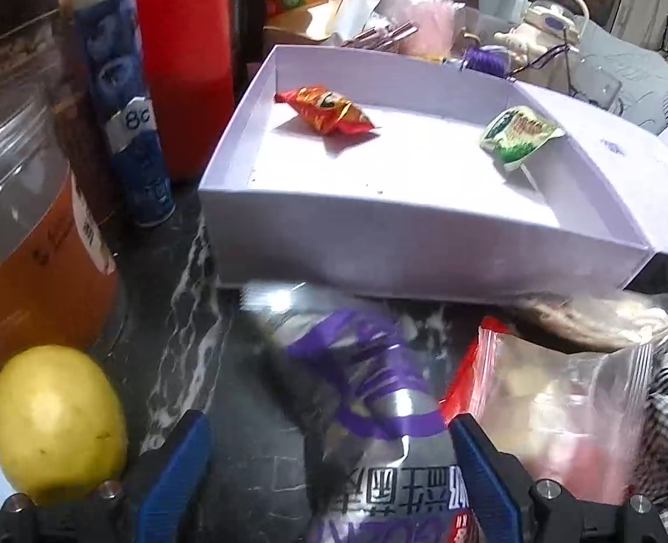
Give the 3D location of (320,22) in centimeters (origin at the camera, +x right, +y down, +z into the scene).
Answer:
(-1.1, -24.5, 28.8)

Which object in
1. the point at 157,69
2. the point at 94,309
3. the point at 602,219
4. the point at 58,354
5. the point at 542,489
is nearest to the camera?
the point at 542,489

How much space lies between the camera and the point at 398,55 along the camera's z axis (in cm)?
26.9

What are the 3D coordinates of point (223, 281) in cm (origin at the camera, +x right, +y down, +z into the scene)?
(-5.2, 0.4, 16.3)

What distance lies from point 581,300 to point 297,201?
138 millimetres

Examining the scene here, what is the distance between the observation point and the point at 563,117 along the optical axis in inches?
8.99

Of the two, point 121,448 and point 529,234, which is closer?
point 121,448

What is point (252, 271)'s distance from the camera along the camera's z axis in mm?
156

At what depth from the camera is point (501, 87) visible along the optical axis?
0.279 m

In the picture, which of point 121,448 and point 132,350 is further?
point 132,350

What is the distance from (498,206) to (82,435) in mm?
256

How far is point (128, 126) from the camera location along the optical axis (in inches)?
5.60

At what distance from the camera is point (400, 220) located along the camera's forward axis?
0.133 meters

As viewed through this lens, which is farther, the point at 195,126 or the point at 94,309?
the point at 195,126

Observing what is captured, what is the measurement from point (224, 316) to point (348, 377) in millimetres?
73

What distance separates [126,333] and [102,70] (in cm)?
12.2

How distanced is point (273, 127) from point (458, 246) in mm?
187

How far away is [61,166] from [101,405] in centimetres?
8.5

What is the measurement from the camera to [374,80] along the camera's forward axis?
0.945 feet

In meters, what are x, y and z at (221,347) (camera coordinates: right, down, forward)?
(-0.048, 0.032, 0.146)

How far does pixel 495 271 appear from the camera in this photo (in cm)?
15.2

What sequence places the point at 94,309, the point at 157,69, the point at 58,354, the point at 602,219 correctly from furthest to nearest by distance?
the point at 602,219 → the point at 157,69 → the point at 94,309 → the point at 58,354

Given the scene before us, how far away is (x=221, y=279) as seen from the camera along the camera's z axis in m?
0.161
